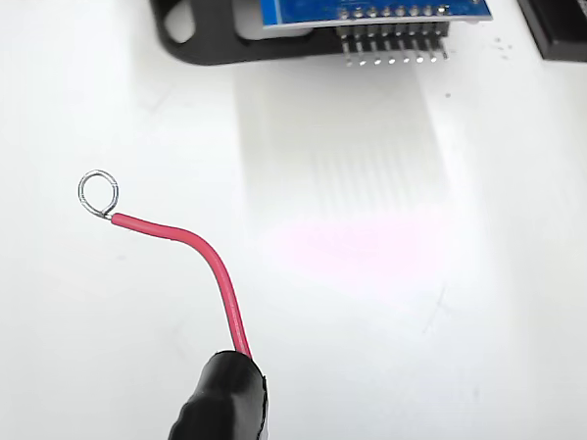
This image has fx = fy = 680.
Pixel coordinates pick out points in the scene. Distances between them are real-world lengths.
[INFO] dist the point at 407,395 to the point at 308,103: 6 in
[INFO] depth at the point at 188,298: 10 in
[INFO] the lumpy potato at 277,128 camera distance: not in this picture
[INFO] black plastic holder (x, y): 191,32
